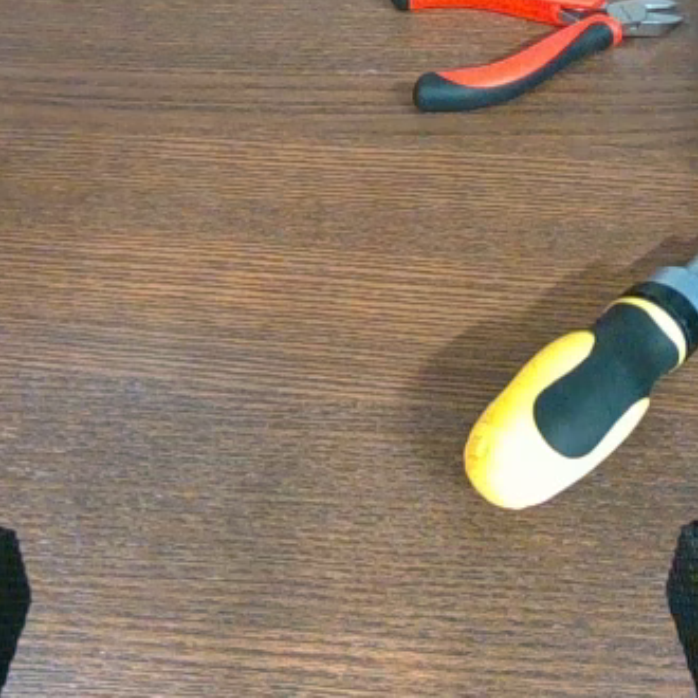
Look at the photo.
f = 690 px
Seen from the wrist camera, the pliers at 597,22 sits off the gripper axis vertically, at 6.0 cm up.
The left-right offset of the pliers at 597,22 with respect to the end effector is 9.0 cm right.
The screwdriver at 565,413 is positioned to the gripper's right.
